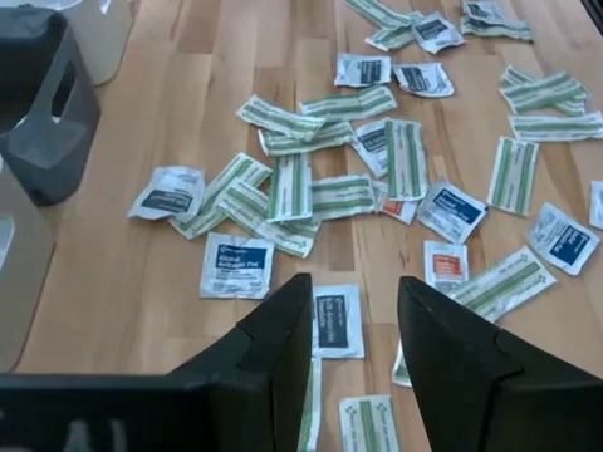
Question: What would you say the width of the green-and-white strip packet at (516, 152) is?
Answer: 3.6 cm.

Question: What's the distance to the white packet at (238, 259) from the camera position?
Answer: 30.0 cm.

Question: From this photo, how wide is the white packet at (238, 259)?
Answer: 4.9 cm.

